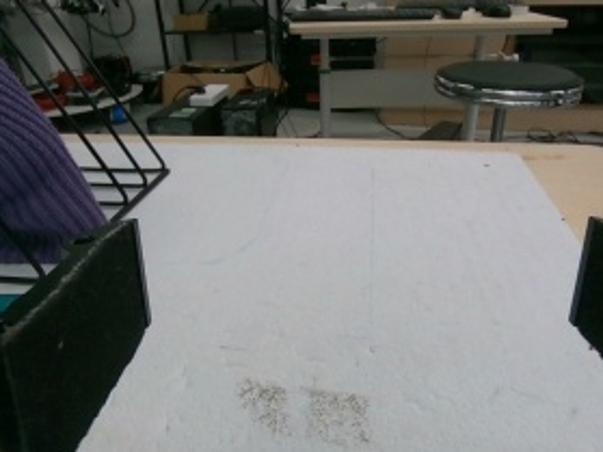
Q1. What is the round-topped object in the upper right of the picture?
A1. A stool

Q2. How far back from the lens is pixel 89,107 (inches)?
A2. around 105.5 inches

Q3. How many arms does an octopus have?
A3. An octopus has eight arms.

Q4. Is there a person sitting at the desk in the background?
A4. No, nobody is there.

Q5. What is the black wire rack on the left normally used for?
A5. It is normally used for holding or organizing items.

